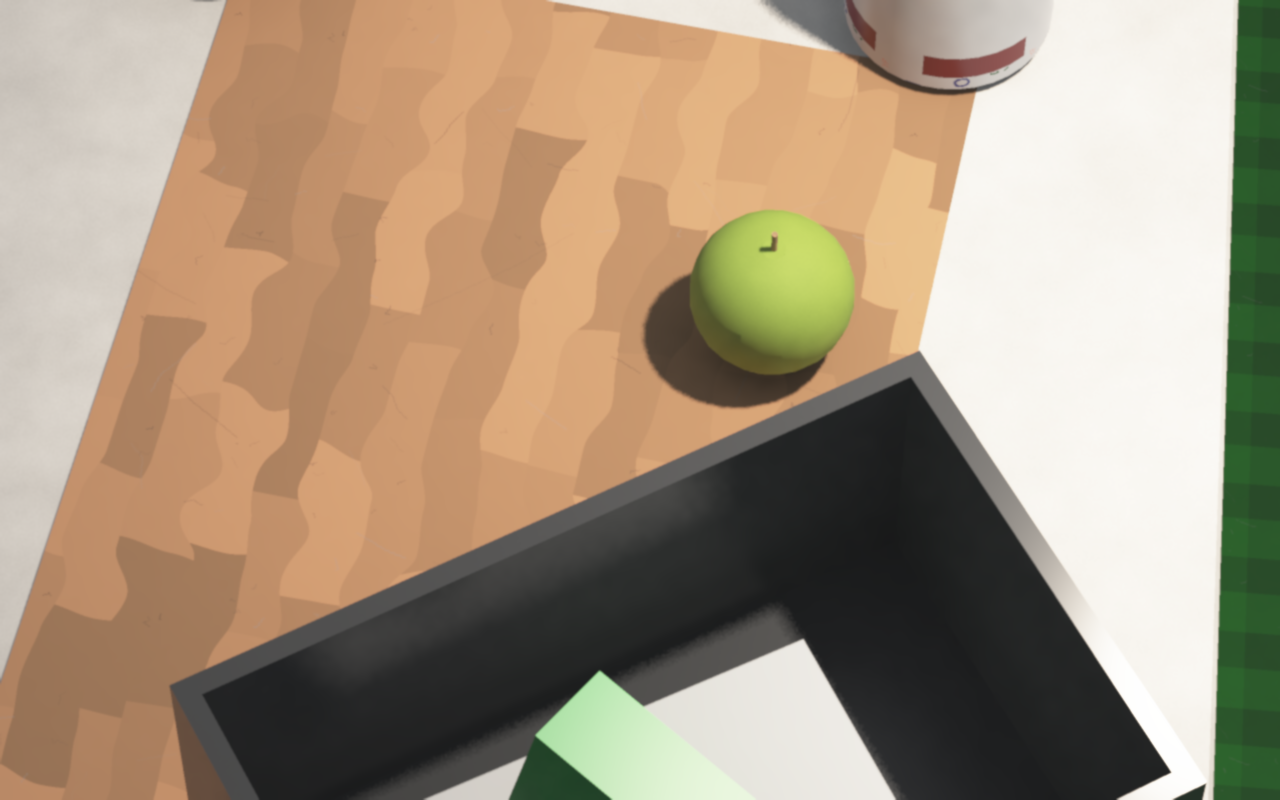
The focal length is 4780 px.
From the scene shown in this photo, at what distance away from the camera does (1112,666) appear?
1666mm

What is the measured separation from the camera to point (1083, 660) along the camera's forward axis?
1.682 meters

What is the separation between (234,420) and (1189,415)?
1.223ft

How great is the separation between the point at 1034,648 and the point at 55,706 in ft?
1.210

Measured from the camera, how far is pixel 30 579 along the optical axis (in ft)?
5.982

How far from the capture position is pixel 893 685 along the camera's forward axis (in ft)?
5.891

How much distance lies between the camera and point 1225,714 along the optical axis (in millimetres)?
2647

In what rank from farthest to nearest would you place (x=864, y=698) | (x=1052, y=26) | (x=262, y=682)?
1. (x=1052, y=26)
2. (x=864, y=698)
3. (x=262, y=682)

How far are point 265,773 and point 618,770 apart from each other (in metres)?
0.142

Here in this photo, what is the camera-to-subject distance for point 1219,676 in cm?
266.0

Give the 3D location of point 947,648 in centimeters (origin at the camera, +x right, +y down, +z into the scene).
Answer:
(11.6, 9.4, 180.4)

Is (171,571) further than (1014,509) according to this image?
Yes

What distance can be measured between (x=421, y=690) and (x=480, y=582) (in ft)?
0.207

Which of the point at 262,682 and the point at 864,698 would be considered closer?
the point at 262,682

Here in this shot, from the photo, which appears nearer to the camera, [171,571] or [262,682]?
[262,682]

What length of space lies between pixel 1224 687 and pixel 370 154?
2.904ft

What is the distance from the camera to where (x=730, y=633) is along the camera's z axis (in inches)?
71.15

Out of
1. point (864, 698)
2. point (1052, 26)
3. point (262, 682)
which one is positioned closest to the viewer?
point (262, 682)

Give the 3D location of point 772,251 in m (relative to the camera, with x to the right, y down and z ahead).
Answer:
(0.051, -0.057, 1.833)

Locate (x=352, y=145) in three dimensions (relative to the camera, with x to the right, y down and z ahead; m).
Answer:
(-0.116, -0.103, 1.932)

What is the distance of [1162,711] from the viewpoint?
1794 millimetres

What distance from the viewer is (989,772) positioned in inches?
69.92

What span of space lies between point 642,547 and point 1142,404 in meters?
0.243
